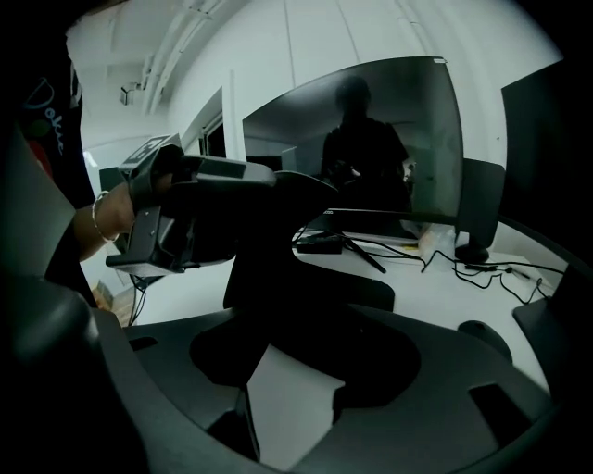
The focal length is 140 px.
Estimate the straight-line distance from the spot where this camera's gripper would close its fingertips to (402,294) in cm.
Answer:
21.8

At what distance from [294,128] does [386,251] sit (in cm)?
41.5

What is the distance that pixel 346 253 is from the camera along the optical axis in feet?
1.201

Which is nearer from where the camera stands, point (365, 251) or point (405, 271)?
point (405, 271)

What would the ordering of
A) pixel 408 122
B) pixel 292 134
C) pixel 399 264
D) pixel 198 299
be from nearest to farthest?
pixel 408 122 → pixel 198 299 → pixel 399 264 → pixel 292 134

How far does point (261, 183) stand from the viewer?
0.120m

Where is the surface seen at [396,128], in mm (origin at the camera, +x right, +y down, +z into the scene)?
(184, -212, 204)

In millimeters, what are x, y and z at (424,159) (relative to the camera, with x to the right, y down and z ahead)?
(235, -146, 197)

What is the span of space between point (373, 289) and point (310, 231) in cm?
32.9

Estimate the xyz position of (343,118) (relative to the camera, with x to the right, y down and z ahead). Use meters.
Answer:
(0.091, -0.261, 0.253)

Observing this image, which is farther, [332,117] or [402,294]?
[332,117]

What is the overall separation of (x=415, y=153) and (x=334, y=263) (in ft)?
0.974

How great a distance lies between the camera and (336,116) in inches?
10.14

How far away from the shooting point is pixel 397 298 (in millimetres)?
203

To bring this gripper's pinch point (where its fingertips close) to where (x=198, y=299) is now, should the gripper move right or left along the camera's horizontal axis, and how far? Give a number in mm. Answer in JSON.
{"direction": "left", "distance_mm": 216}

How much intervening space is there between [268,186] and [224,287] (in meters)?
0.268

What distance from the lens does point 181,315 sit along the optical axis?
0.663ft

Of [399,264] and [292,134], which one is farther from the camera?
[292,134]

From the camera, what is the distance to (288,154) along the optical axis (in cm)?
36.7

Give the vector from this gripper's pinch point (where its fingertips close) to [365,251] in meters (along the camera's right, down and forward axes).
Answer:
(0.176, -0.011, 0.248)

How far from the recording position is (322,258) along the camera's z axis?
36.1cm

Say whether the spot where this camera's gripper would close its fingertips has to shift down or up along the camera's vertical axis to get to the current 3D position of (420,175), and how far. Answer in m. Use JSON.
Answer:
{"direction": "up", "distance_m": 0.171}

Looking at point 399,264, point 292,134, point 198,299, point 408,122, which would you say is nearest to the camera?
point 408,122

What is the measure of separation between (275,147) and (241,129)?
1.900 ft

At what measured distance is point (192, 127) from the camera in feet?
3.345

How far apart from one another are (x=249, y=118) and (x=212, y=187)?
48.0 cm

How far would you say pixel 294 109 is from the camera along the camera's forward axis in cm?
30.3
